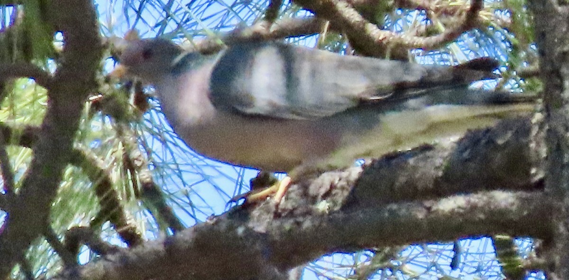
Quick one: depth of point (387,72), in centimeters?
88.3
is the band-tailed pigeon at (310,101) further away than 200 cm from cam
no
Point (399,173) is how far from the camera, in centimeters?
72.7
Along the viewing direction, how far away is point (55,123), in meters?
0.707
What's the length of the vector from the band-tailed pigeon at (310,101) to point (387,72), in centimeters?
6.6
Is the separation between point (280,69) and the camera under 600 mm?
no
